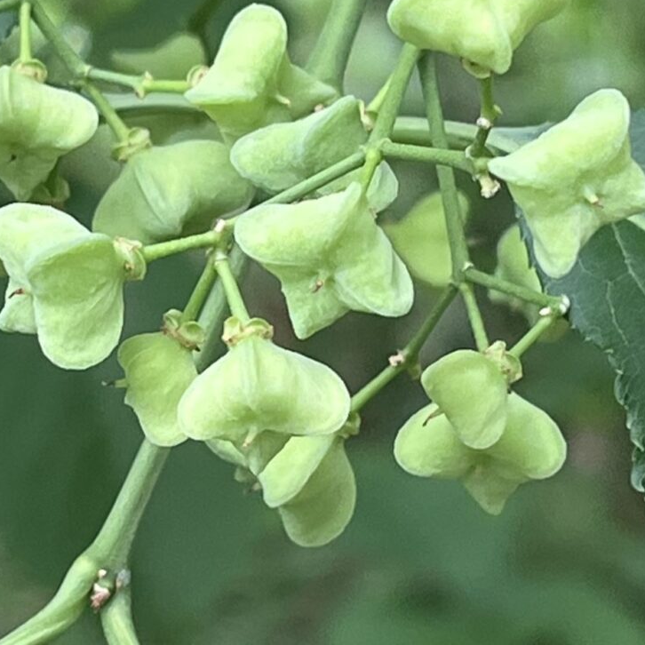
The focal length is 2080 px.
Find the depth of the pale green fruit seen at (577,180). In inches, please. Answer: 5 in
